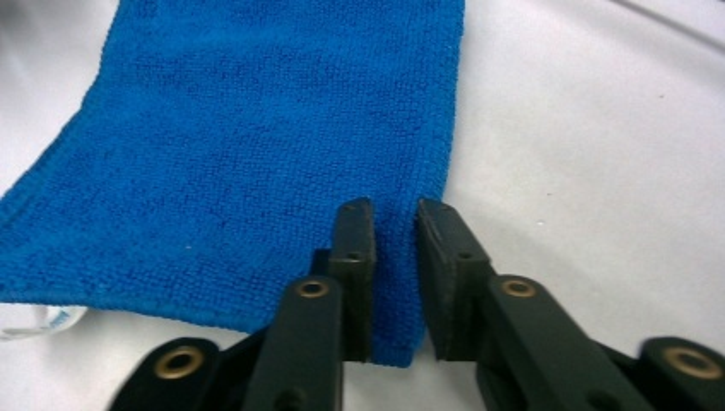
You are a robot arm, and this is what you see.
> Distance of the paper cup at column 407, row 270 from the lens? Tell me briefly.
I don't see a paper cup.
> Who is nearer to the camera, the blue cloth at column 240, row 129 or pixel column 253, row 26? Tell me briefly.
Going with the blue cloth at column 240, row 129.
